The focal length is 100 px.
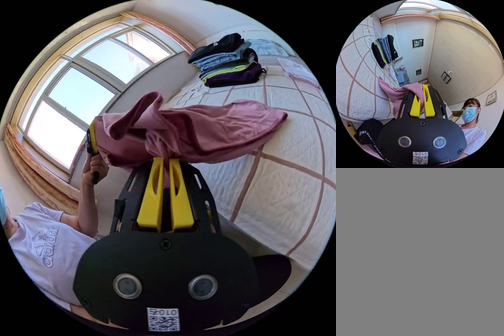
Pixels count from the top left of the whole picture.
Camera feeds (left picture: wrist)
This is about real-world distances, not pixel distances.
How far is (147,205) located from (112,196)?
1467 mm

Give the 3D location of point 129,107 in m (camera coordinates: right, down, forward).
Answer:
(-0.464, -0.769, 0.985)

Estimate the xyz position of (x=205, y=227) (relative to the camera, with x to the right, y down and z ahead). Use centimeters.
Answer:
(2.5, 3.7, 5.8)

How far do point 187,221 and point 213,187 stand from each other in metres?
0.201

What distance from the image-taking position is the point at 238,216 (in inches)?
7.35

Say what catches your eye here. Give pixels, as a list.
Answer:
- bed [290, 196]

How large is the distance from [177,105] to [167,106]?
0.239 meters

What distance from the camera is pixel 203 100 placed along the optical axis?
46.1cm

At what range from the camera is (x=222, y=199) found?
210 millimetres

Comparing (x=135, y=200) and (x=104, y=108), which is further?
(x=104, y=108)

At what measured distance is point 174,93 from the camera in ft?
3.536

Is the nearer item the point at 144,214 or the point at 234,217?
the point at 144,214

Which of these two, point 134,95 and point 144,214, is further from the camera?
point 134,95

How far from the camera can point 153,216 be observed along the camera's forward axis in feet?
0.211

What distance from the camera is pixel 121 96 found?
89.8 centimetres

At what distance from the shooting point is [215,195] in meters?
0.230

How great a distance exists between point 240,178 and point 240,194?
34mm

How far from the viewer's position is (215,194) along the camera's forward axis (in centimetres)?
22.8
